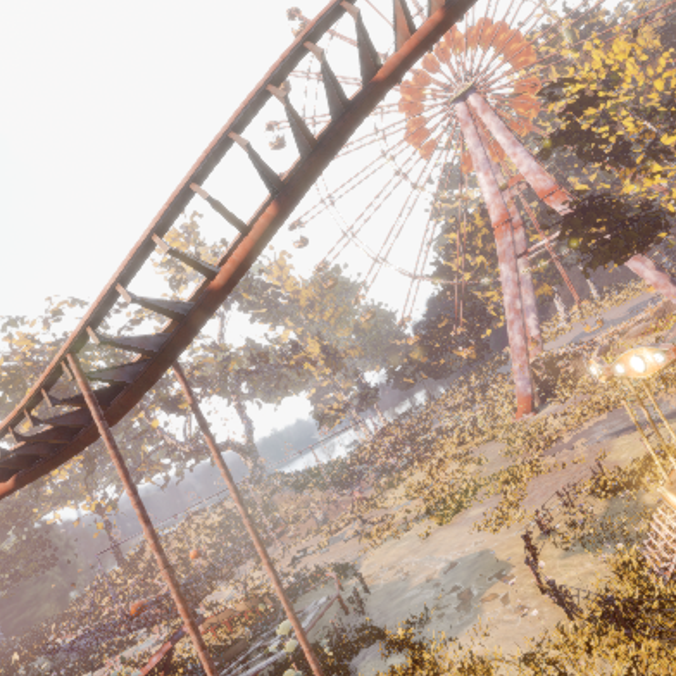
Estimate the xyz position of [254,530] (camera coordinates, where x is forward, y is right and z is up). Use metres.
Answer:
(10.41, -1.61, -3.70)

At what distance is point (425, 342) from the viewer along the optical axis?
7166 cm

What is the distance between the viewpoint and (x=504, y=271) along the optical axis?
46.8 m

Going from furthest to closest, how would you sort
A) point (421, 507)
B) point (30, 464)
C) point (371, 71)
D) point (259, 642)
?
1. point (421, 507)
2. point (259, 642)
3. point (30, 464)
4. point (371, 71)

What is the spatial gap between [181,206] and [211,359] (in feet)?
150

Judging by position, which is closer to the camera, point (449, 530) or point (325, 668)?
point (325, 668)

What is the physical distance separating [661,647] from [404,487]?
32803mm

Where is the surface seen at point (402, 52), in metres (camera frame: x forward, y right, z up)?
(9.64, 1.09, 4.84)

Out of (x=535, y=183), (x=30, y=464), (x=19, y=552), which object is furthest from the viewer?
(x=19, y=552)

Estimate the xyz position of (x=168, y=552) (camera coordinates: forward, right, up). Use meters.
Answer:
(52.12, -16.41, -20.78)

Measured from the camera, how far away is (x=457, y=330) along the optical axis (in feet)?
172

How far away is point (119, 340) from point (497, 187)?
43.7 meters

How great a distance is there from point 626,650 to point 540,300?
56763mm

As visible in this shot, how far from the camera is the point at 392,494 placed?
1626 inches

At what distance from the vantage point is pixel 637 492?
18.6 m

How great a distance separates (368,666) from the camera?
15671 mm

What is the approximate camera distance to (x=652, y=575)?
42.9 ft

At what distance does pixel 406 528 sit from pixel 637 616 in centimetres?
1864

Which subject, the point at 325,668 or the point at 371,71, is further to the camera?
the point at 325,668

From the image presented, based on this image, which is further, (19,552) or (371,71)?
(19,552)

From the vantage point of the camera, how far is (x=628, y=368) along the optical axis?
39.8 ft

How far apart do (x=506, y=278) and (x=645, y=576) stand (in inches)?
1404

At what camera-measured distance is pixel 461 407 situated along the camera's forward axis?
70.1 m
